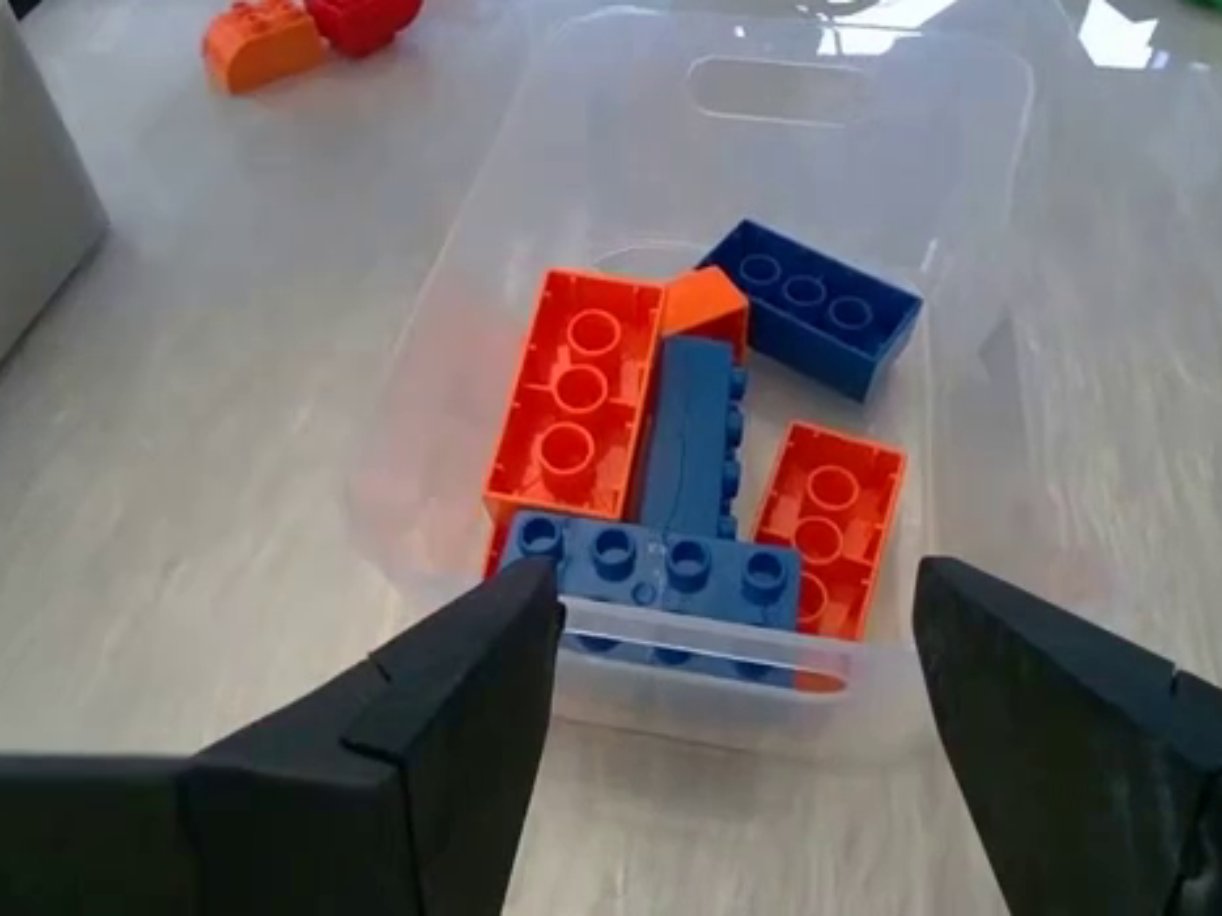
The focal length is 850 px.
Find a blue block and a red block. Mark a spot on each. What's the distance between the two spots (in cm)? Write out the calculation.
Blue block: at (833, 317), depth ≈ 24.9 cm
Red block: at (370, 11), depth ≈ 38.3 cm
Difference in the image plane ≈ 24.1 cm
Depth difference = 38.3 − 24.9 = 13.4 cm
Straight-line distance = √(difference in the image plane² + depth difference²) = √(24.1² + 13.4²) = 27.6 cm
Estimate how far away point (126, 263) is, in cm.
31.2
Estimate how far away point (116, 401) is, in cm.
27.2
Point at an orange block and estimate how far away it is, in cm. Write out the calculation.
Pixel: (265, 43)
Edge pixels: (206, 60), (311, 20)
Apparent size = √((311 − 206)² + (60 − 20)²) = 112 px
Actual size ≈ 5.0 cm
Distance = focal length × actual size / apparent size = 850 × 5.0 / 112 = 37.9 cm
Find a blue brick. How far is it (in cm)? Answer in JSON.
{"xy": [689, 475], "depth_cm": 20.4}
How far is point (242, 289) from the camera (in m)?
0.302
